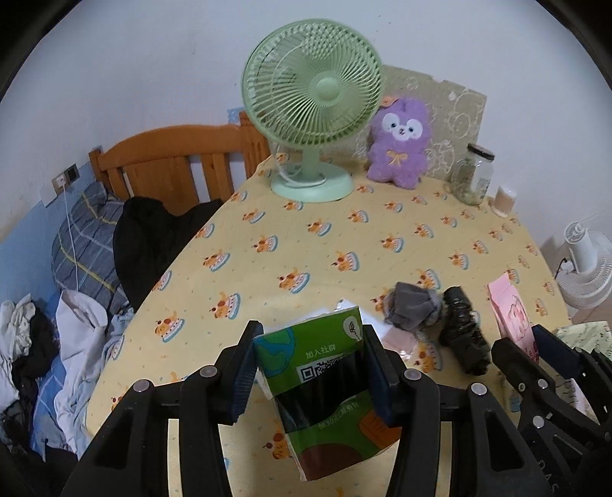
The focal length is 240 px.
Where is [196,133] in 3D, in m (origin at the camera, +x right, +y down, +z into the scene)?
(-0.337, -0.402, 0.566)

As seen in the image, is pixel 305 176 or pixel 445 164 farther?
pixel 445 164

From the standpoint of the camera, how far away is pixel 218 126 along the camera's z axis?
1.803 feet

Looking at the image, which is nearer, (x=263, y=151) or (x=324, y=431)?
(x=324, y=431)

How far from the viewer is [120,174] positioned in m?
0.742

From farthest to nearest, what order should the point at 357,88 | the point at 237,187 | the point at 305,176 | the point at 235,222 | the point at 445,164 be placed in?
the point at 237,187 > the point at 445,164 > the point at 305,176 > the point at 235,222 > the point at 357,88

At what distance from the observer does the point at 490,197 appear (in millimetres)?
493

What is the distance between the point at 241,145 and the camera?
1.889 feet

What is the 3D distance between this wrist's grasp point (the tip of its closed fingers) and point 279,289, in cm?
15.3

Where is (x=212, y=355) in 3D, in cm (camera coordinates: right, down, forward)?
(-9.9, 9.1, 21.6)

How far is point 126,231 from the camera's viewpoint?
1.839 ft

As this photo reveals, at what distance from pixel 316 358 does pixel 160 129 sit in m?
0.849

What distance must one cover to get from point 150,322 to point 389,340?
0.275 metres

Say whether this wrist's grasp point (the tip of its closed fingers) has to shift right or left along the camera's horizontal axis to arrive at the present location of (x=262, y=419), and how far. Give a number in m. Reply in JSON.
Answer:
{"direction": "left", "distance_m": 0.040}

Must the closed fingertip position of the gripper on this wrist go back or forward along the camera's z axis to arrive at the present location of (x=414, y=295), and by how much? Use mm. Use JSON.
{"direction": "forward", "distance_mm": 97}

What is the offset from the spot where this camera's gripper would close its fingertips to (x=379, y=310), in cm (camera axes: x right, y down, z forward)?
(8.1, 1.5, 12.7)

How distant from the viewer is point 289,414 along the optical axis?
85 millimetres

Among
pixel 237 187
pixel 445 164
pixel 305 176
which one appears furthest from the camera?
pixel 237 187

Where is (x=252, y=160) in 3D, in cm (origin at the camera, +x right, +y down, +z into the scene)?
(-15.7, -29.8, 59.8)

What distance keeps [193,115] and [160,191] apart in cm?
35.8

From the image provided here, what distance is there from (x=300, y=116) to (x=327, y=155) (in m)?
0.325

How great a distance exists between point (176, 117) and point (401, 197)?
0.707 m

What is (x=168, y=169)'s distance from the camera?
67.7 centimetres

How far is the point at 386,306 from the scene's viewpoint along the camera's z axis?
10.21 inches

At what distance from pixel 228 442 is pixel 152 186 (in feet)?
3.082

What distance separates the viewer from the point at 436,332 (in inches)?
9.20

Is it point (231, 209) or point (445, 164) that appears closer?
point (231, 209)
